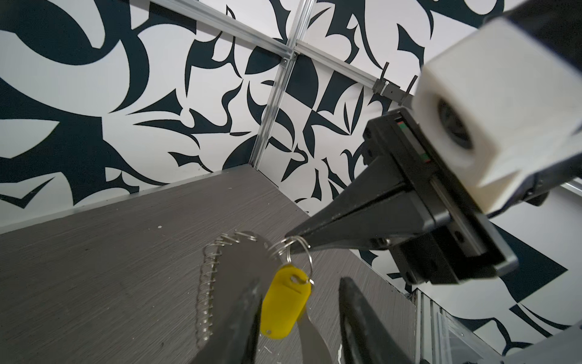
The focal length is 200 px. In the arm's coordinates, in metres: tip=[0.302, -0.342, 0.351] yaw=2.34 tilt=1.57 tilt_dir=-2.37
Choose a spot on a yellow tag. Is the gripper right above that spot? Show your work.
Yellow tag: pixel (289, 291)
Spot straight below the gripper: (296, 291)
Gap right in the image ~ 0.004 m
Gap up in the image ~ 0.014 m
Image right, in the arm's axes = (cos(yaw), sin(yaw)) = (cos(2.34), sin(2.34)) = (-0.696, 0.718)
Image up, in the arm's axes = (-sin(yaw), cos(yaw)) = (-0.718, -0.696)
Move = gap right * image right + gap up * image up = 0.004 * (-0.696, 0.718) + 0.014 * (-0.718, -0.696) = (-0.013, -0.007) m
New position = tip + move = (0.302, -0.342) + (-0.013, -0.007) = (0.289, -0.349) m
Length of the move = sqrt((-0.013)**2 + (-0.007)**2) = 0.015 m
Lined up (within 0.02 m)? 0.015 < 0.02, so yes
